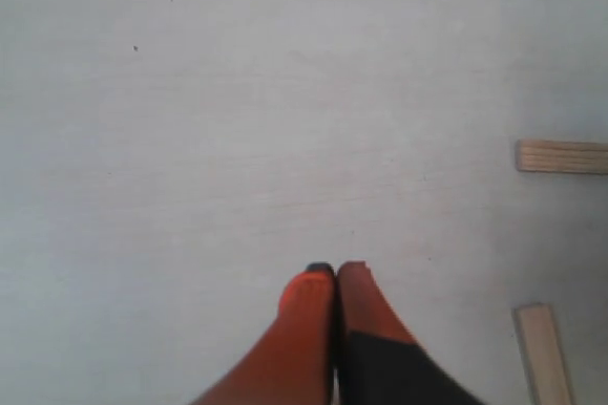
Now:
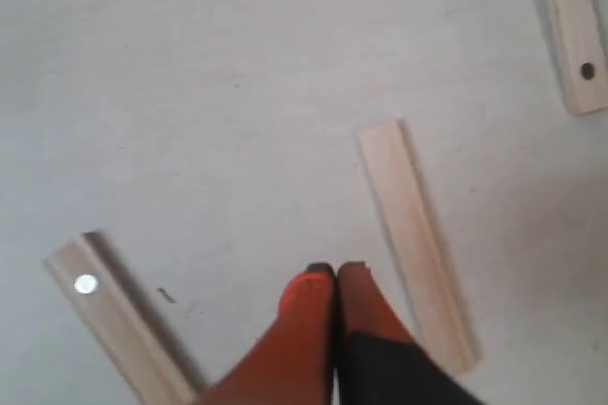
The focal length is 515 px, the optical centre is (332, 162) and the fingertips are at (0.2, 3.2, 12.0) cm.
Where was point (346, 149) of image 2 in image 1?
[507, 322]
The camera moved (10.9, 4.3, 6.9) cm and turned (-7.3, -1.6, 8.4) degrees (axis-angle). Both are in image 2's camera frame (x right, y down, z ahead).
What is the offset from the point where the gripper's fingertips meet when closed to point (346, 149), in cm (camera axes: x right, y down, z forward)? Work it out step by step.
Same point in image 1: (507, 322)
Lens distortion: small
Without the rotation = (507, 322) rotated by (7.3, 1.6, -8.4) degrees = (535, 226)
Parallax in x = 535 − 346 = 189 px
Pixels from centre = 535 − 332 = 203 px
Depth = (focal length × move right − pixels from centre × move ahead) ÷ parallax = (515 × 10.9 − 203 × 6.9) ÷ 189 = (5613.5 − 1400.7) ÷ 189 = 4212.8 ÷ 189 = 22.3 cm
Right of the camera = (x − centre x) × depth ÷ focal length = (346 − 332) × 22.3 ÷ 515 = 0.6 cm
Down from the camera = (y − centre y) × depth ÷ focal length = (149 − 162) × 22.3 ÷ 515 = -0.6 cm
From the fingertips = (right, down, depth) − fingertips = (0.6, -0.6, 22.3) − (0.2, 3.2, 12.0) = (0.4, -3.8, 10.3) cm
Would the fingertips close on that exact spot? no
